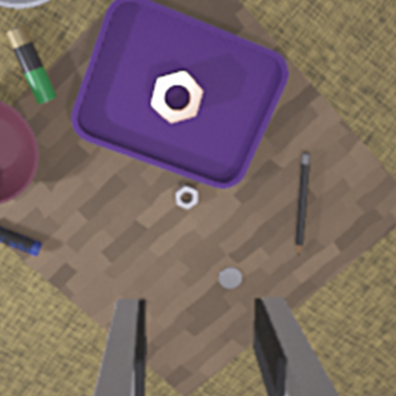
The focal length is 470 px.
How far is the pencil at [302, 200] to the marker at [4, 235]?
The distance separating the pencil at [302, 200] and the marker at [4, 235] is roughly 283 mm.
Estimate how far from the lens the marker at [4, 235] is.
The distance from the camera to the marker at [4, 235] is 433 mm.
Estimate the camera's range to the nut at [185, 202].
The distance from the camera to the nut at [185, 202] is 447 mm.
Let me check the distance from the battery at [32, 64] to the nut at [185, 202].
As the crow flies, the battery at [32, 64] to the nut at [185, 202] is 187 mm.
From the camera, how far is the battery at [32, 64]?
The battery at [32, 64] appears at a camera distance of 375 mm.
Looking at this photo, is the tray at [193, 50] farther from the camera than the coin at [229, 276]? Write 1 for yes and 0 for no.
0
